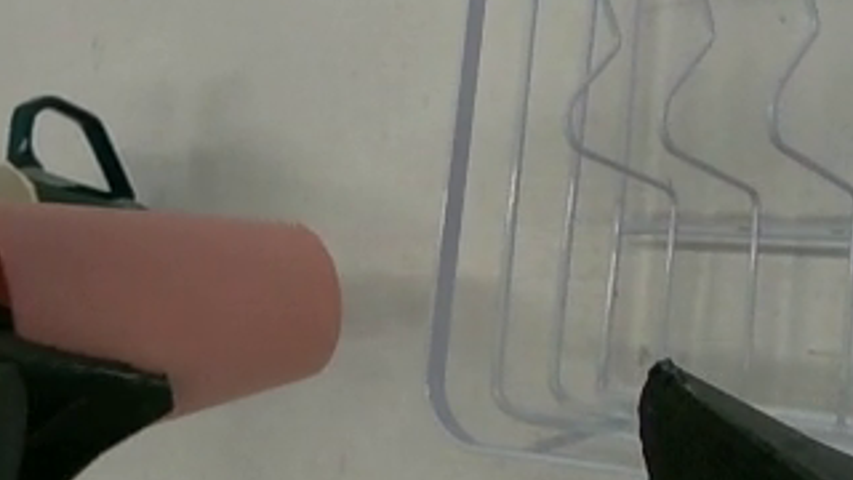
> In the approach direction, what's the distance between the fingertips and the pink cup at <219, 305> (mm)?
~124 mm
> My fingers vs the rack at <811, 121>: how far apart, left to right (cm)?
right: 17.0 cm
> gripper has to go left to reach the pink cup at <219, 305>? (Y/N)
Y
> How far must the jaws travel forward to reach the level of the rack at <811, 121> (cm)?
~18.4 cm
